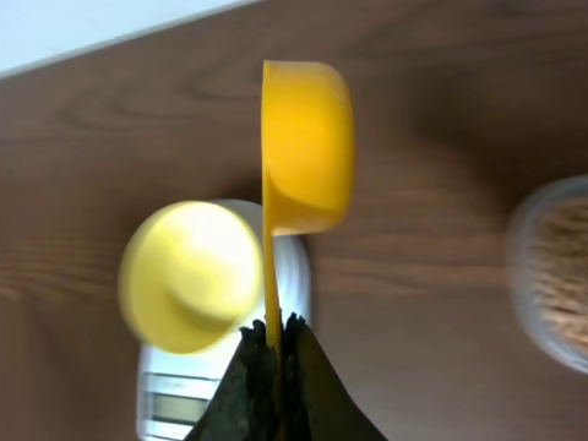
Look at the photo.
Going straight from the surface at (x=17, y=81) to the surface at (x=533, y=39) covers sixty-seven centimetres.
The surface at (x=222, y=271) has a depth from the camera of thirty-four centimetres.
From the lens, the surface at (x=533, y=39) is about thirty-six centimetres away.
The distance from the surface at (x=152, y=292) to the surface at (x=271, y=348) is twenty-eight centimetres.
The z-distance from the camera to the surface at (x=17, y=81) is fifty-eight centimetres.
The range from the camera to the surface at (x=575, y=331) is twenty-four centimetres.
